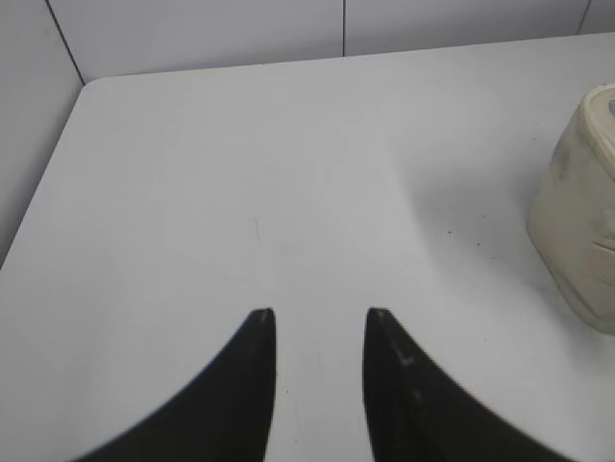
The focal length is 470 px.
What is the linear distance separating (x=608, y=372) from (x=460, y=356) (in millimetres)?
109

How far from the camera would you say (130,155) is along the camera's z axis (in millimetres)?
574

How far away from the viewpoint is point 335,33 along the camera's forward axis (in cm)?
72.9

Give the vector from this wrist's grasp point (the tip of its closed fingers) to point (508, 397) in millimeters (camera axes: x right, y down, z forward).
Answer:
(145, 99, 231)

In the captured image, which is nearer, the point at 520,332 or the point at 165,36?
the point at 520,332

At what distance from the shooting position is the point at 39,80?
60.2cm

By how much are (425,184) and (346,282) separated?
156 mm

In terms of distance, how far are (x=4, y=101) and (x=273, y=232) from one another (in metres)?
0.335

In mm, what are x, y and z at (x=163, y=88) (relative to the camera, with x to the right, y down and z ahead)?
(-205, -182, 679)

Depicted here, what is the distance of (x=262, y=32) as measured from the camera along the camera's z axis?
709 mm

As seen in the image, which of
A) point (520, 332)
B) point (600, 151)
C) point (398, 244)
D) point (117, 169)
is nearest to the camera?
point (600, 151)

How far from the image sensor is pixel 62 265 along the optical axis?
46.0cm

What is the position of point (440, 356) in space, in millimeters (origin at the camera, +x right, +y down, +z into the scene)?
(105, 111, 375)

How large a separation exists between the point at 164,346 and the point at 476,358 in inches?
9.89

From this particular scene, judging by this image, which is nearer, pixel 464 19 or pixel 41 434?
pixel 41 434

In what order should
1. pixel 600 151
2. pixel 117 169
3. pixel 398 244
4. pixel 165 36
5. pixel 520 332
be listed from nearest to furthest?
pixel 600 151, pixel 520 332, pixel 398 244, pixel 117 169, pixel 165 36

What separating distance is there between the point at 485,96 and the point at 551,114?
0.081 meters

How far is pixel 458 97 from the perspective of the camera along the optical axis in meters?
0.623

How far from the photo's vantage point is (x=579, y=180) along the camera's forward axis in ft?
1.200

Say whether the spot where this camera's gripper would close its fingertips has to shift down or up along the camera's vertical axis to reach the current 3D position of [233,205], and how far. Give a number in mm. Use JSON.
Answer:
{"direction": "up", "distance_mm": 46}

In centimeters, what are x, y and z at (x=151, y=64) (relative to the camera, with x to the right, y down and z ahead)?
(-23.4, -22.7, 71.4)

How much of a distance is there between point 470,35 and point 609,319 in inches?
21.20

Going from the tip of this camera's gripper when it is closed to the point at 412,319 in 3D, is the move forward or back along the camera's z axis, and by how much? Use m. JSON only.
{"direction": "forward", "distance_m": 0.280}

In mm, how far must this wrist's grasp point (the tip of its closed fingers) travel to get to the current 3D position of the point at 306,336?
281

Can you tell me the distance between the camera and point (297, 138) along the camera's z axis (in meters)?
0.582

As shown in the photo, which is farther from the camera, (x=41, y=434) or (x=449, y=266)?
(x=449, y=266)

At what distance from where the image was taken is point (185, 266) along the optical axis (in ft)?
1.481
